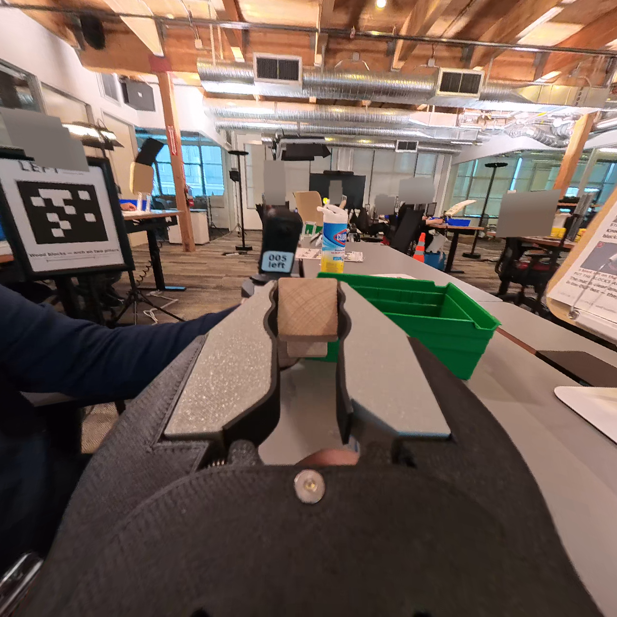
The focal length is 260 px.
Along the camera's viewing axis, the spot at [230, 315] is 104 mm out.
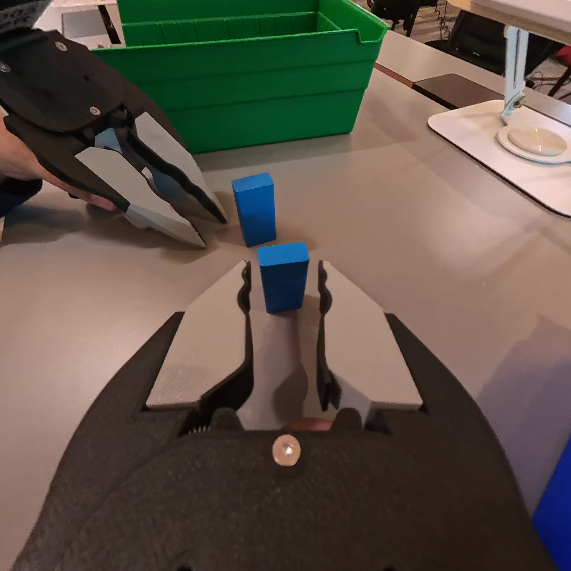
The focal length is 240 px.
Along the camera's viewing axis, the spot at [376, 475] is 46 mm out.
